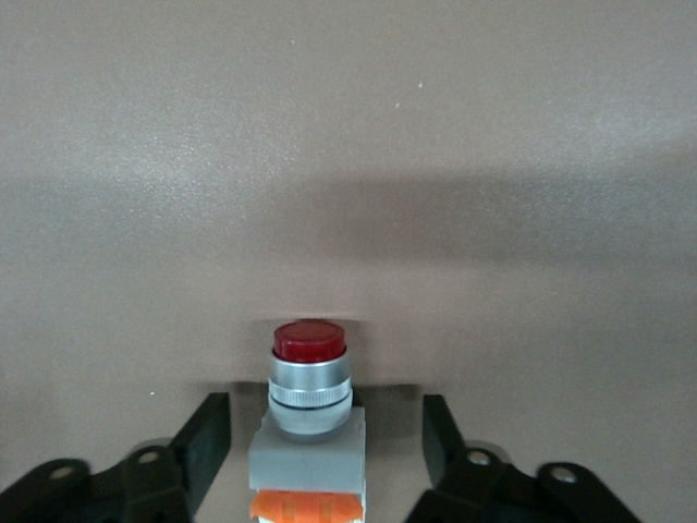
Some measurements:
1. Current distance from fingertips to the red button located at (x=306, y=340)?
0.049 m
